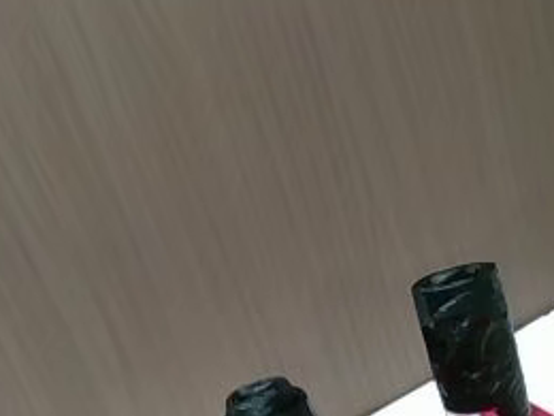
Q1. What's the distance between the spot at (359, 282) and the spot at (548, 124) in cm? Use a full sentence.
A1. The distance of the spot at (359, 282) from the spot at (548, 124) is about 20.6 cm.

Q2. which is deeper the spot at (73, 310) or the spot at (548, 124)
Use a full sentence.
A2. Between the spot at (548, 124) and the spot at (73, 310), the one that lies farther from the camera is the spot at (548, 124).

Q3. Tell me the distance between the spot at (135, 1) and the spot at (156, 289). (Unit: cm) Use a full sentence.
A3. The spot at (156, 289) lies at a distance from the spot at (135, 1) of about 18.7 cm.

Q4. Depth estimate for the spot at (135, 1), please. (Unit: cm) Use a full sentence.
A4. Looking through the camera, the spot at (135, 1) is about 53.6 cm away.

Q5. Camera distance of the spot at (156, 289) in cm? Use a full sentence.
A5. Relative to the camera, the spot at (156, 289) sits at a depth of 57.1 cm.

Q6. Is the spot at (35, 395) or the spot at (378, 348) the nearer one? Use a full sentence.
A6. Weighing the spot at (35, 395) against the spot at (378, 348) for camera distance, the nearer is the spot at (35, 395).

Q7. The spot at (359, 282) is how far from the camera in cm? Use a full sentence.
A7. Judging by eye, the spot at (359, 282) is 62.8 cm from the camera.

Q8. If you measured straight from the spot at (378, 348) to the spot at (35, 395) with a ruler, what would you get in cm? Use a full sentence.
A8. Taking depth into account, the spot at (378, 348) and the spot at (35, 395) are 25.3 cm apart.

